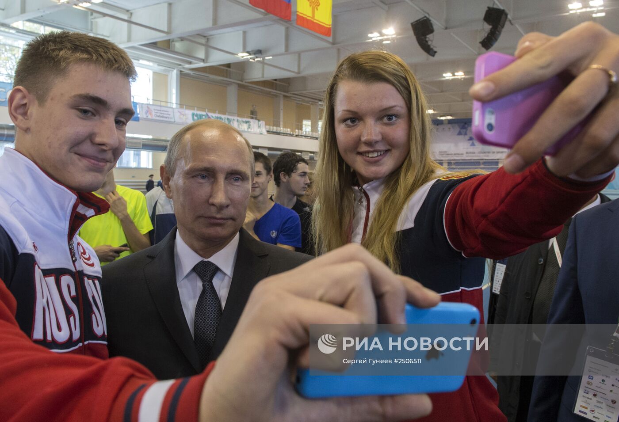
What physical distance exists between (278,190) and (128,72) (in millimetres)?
3858

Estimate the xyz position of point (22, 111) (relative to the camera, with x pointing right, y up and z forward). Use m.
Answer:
(-0.79, 0.28, 1.18)

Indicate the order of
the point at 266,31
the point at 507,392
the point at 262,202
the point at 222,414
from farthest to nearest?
the point at 266,31
the point at 262,202
the point at 507,392
the point at 222,414

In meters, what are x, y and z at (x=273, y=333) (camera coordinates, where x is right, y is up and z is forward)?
(-0.04, -0.14, 0.48)

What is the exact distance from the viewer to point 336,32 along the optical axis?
1248cm

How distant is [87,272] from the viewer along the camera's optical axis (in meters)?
1.23

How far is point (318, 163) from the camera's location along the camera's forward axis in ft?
5.77

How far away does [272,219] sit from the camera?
13.1ft

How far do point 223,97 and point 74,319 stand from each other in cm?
1892

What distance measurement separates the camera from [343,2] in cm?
1067

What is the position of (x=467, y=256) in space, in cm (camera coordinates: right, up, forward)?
(41, -12, 112)

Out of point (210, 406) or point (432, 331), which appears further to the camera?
point (432, 331)

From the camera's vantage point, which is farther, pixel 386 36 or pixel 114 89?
pixel 386 36

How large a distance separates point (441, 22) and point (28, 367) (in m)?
11.9

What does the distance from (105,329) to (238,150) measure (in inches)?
31.1

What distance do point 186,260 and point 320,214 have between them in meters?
0.54

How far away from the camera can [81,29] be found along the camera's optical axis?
13.1 meters

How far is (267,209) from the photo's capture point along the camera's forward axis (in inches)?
161

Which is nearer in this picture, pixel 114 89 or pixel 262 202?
pixel 114 89

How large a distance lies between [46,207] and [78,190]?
0.38ft

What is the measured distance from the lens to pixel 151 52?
1510 cm

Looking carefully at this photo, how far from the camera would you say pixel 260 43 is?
14.1m

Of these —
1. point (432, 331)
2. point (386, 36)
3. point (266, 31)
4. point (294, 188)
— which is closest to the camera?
point (432, 331)
